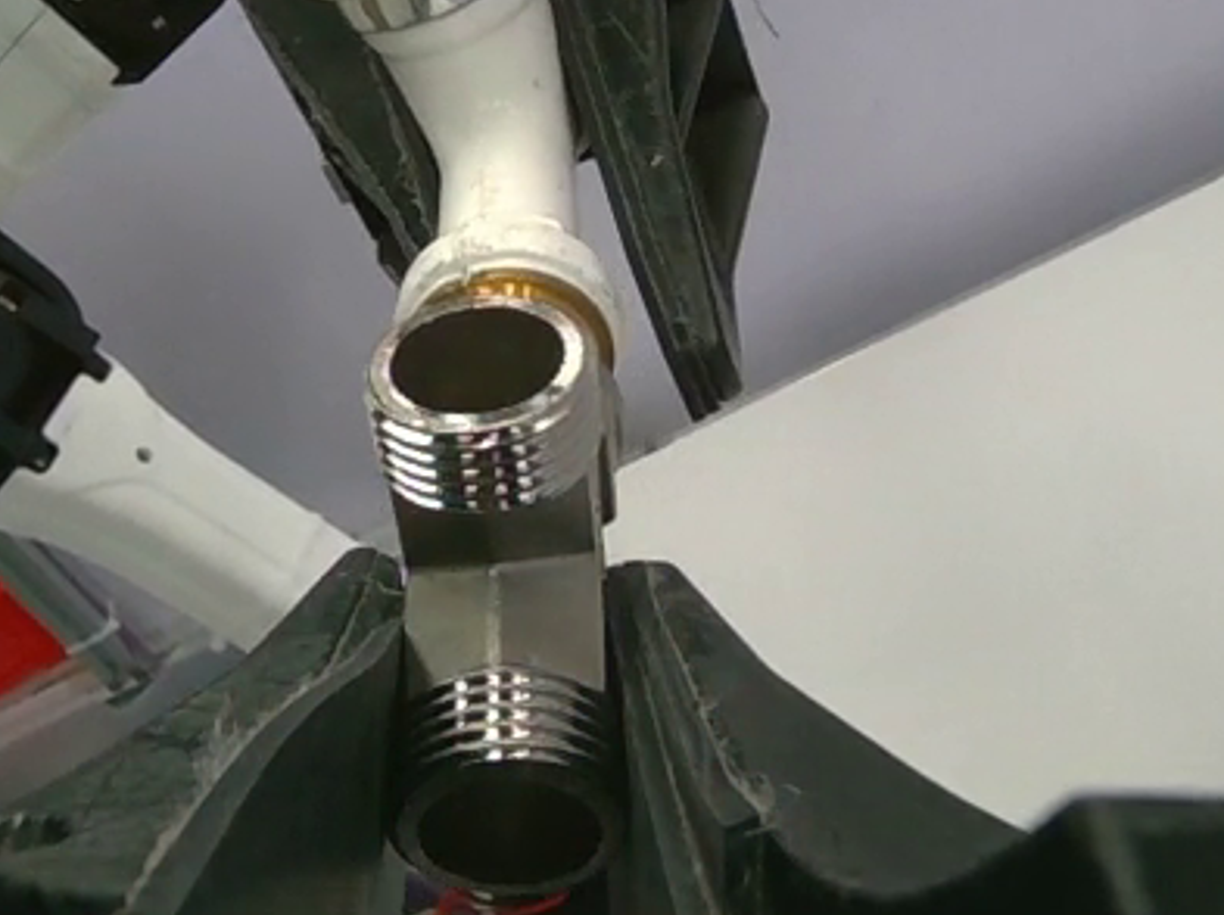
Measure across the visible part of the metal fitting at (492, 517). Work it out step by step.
Real span: about 5.6 cm
Opposite edges: (489, 297), (498, 894)
Span in the image = sqrt((498 - 489)^2 + (894 - 297)^2) = 597 px
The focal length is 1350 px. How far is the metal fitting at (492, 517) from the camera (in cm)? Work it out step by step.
Distance = focal length * real span / span in the image = 1350 * 5.6 / 597 = 12.7 cm
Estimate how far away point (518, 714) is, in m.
0.113
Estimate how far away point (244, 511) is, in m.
0.532
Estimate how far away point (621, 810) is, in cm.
11.6
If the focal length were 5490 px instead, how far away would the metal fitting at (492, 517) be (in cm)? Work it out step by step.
Distance = focal length * real span / span in the image = 5490 * 5.6 / 597 = 51.5 cm
